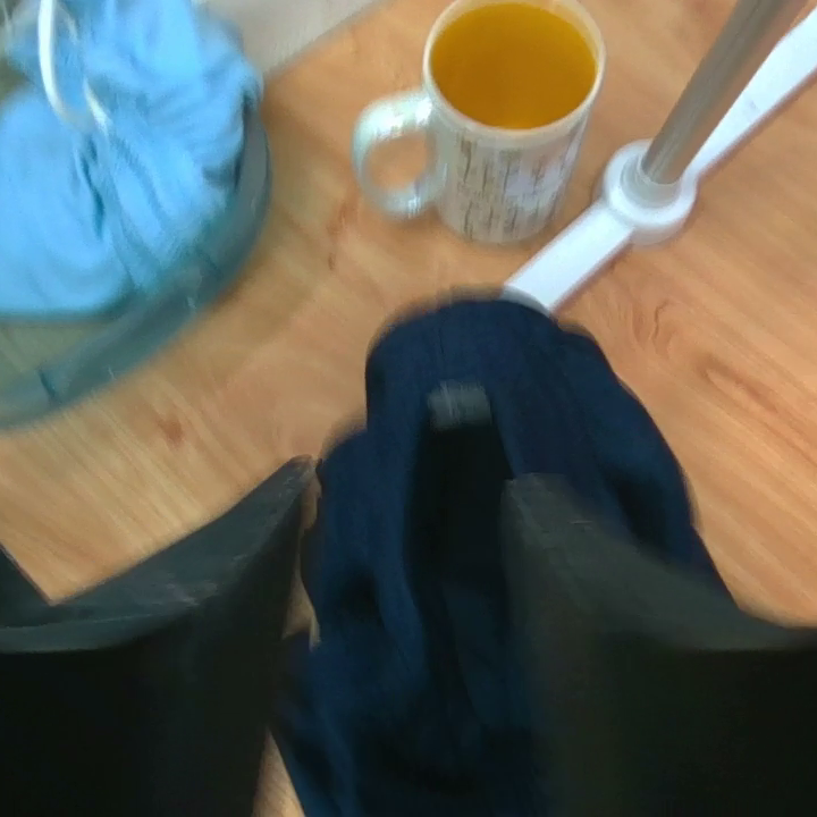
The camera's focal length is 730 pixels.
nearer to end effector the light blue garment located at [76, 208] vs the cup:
The cup.
